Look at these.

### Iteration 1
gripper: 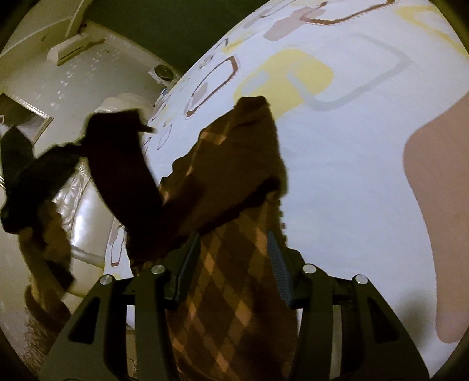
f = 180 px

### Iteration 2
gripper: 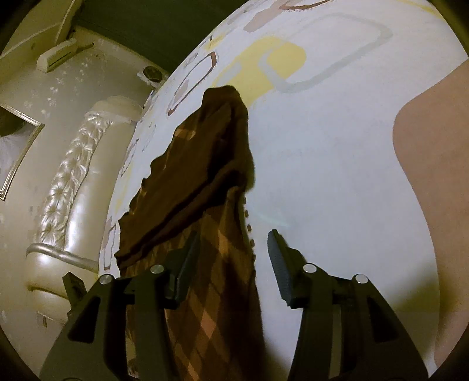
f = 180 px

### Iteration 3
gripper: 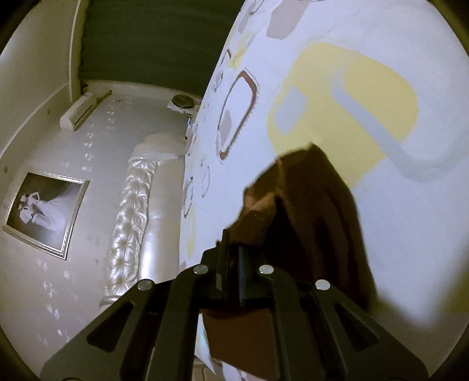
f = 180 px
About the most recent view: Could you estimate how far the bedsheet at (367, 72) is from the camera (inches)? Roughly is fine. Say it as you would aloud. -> Four inches.
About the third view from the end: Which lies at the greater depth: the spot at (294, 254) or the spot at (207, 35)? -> The spot at (207, 35).
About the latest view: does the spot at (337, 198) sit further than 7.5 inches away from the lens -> No.
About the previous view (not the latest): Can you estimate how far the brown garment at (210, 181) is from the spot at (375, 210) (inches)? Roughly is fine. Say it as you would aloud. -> Five inches.
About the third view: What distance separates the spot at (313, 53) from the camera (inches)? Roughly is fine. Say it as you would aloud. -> Seven inches.
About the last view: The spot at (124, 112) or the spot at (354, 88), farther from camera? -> The spot at (124, 112).
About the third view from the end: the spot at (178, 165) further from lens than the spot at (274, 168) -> Yes.
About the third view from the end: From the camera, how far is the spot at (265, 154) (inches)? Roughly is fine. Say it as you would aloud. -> Eight inches.
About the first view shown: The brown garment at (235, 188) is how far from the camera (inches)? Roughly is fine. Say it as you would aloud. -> Eight inches.
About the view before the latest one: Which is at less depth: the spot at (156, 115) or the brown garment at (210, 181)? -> The brown garment at (210, 181).
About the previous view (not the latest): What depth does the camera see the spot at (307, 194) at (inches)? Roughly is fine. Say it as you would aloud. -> Five inches.
